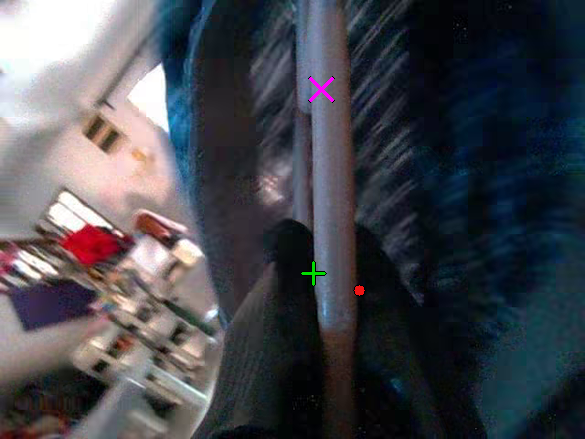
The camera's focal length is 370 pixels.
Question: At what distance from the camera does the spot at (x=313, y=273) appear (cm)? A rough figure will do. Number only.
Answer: 7

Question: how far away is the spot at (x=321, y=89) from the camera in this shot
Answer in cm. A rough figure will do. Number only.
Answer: 7

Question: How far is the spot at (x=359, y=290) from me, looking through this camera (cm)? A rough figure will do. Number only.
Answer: 7

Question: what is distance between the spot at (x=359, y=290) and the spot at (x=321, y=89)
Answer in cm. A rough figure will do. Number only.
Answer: 4

